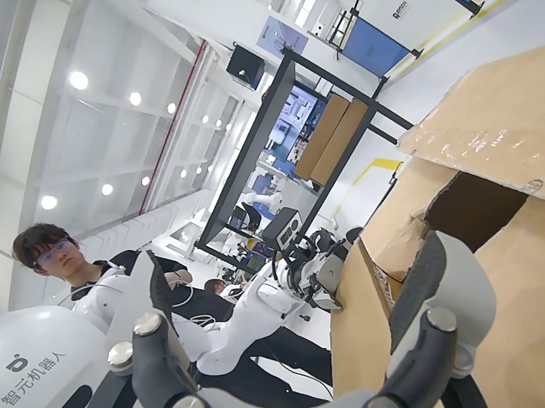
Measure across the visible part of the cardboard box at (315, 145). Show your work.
Actual size ≈ 31.6 cm
Edge pixels: (299, 177), (341, 97)
Size in the image = sqrt((341 - 299)^2 + (177 - 97)^2) = 90 px
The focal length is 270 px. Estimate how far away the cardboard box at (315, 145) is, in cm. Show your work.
Distance from the camera = focal length * actual size / size in the image = 270 * 31.6 / 90 = 94.8 cm
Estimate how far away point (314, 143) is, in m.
0.955
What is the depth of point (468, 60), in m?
2.072
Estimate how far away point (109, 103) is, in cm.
378.9
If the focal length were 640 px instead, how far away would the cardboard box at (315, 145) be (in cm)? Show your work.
Distance from the camera = focal length * actual size / size in the image = 640 * 31.6 / 90 = 224.7 cm
